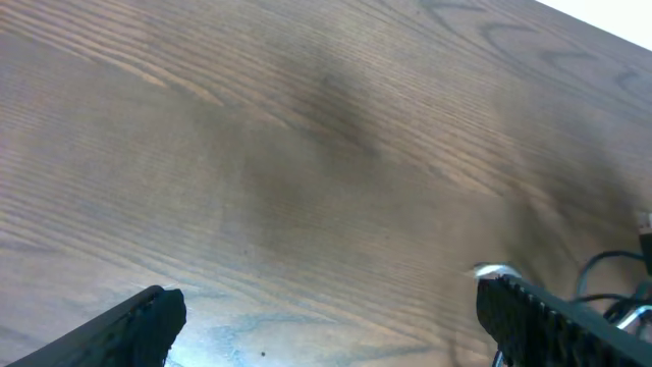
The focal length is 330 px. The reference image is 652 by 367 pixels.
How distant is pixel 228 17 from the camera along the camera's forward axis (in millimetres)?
385

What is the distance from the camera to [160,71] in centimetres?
34.8

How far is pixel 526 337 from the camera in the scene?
83mm

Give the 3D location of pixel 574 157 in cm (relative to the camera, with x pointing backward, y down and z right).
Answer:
(-44.5, -3.6, 33.3)

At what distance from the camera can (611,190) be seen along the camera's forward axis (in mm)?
445

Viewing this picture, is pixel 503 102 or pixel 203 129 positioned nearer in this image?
pixel 203 129

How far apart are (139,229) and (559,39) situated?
0.63 m

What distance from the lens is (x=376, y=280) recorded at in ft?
1.11

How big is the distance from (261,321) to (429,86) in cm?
33.8

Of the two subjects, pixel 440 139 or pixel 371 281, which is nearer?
pixel 371 281

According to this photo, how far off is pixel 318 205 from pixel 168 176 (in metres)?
0.15

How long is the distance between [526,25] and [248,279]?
1.744ft

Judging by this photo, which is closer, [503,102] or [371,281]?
[371,281]

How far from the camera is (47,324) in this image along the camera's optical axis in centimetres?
26.8

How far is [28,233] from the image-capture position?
282 millimetres

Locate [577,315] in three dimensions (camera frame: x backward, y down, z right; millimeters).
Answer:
(-72, 29, 55)

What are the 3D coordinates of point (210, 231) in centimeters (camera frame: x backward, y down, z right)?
(-31.6, 4.6, -11.3)

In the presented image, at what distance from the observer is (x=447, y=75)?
434mm

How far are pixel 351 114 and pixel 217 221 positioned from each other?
0.19 metres

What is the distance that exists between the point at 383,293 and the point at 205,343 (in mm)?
174

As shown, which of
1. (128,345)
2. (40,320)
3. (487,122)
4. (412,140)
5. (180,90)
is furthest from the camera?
(487,122)

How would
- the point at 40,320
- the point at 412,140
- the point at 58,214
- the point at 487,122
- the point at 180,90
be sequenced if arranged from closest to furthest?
the point at 40,320, the point at 58,214, the point at 180,90, the point at 412,140, the point at 487,122

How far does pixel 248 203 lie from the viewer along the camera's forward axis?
1.086 feet
